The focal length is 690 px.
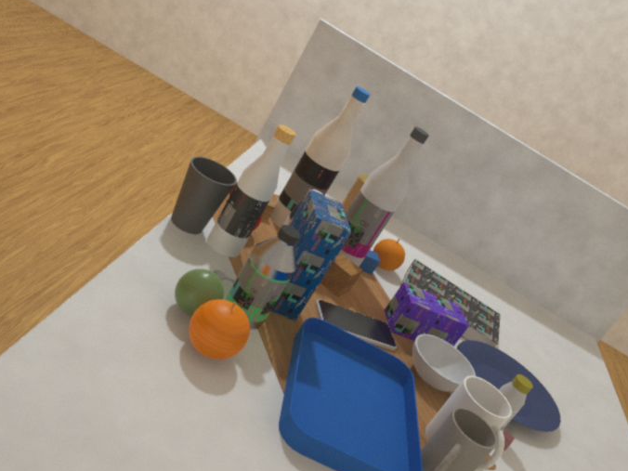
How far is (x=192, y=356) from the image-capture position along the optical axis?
2.913 ft

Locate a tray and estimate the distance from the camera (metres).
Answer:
(352,409), 0.958 metres

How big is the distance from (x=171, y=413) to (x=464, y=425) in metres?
0.403

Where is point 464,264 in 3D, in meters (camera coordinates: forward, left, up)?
(1.694, -0.371, -0.071)

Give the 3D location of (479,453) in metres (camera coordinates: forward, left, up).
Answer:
(0.875, -0.212, -0.280)

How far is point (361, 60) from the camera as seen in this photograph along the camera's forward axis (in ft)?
5.257

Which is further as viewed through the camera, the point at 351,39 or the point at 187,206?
the point at 351,39

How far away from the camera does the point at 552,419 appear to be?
47.47 inches

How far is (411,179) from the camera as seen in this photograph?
1.678 metres

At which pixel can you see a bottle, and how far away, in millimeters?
[250, 197], 1091 millimeters

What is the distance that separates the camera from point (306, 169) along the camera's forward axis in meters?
1.288

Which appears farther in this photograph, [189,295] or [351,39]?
[351,39]

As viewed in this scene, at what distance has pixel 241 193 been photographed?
1095 mm

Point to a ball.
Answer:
(197, 290)

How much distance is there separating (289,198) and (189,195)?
0.842ft

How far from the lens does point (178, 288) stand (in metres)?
0.930

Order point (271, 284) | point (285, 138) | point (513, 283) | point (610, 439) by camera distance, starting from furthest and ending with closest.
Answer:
point (513, 283)
point (610, 439)
point (285, 138)
point (271, 284)

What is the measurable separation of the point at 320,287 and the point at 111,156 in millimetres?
1735

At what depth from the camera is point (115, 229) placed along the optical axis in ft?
7.515

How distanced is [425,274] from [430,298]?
200mm

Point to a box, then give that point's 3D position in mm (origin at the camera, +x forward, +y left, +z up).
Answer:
(312,250), at (1017, 2, -22)
